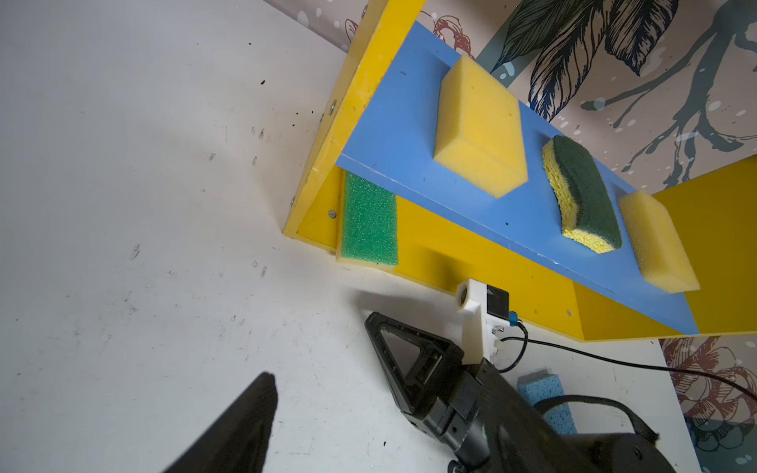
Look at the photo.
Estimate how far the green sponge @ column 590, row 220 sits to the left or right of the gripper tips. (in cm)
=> 20.3 centimeters to the right.
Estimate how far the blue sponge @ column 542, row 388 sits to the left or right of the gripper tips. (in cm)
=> 22.5 centimeters to the right.
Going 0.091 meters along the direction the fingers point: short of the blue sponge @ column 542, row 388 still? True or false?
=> true
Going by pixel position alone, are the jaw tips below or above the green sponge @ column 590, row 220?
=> The jaw tips appear below the green sponge @ column 590, row 220 in the shot.
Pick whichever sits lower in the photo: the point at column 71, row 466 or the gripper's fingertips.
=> The point at column 71, row 466 is lower in the photo.
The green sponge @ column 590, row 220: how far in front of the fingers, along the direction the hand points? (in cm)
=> Something like 16.3 centimeters.
